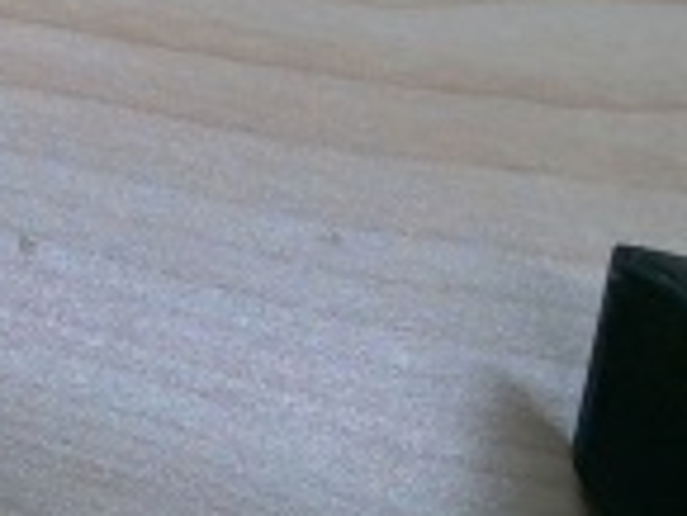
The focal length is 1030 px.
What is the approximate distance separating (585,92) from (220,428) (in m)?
0.062

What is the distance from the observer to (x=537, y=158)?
0.416ft

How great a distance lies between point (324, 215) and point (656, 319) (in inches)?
1.57

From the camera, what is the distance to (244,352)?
0.107m

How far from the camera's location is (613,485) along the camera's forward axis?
10.2 cm

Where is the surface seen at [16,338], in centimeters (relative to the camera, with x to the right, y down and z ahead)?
(-3.3, 0.8, 10.2)

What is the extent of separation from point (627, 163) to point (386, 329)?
0.037m

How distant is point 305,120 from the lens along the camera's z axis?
123 mm

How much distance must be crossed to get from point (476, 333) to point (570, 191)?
22 mm

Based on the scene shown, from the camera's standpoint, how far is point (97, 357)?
0.103 meters

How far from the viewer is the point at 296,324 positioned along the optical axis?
0.110 m

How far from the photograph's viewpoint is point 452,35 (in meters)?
0.133

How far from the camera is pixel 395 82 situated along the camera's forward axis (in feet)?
0.420

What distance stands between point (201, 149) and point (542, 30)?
0.047 metres

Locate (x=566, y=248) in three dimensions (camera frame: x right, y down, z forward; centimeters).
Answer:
(2.3, -0.1, 12.2)

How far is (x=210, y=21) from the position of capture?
0.127 metres

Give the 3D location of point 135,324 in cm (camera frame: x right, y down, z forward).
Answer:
(-2.2, 0.7, 10.6)

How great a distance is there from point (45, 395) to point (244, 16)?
5.5 centimetres

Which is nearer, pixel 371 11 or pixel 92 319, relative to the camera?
pixel 92 319
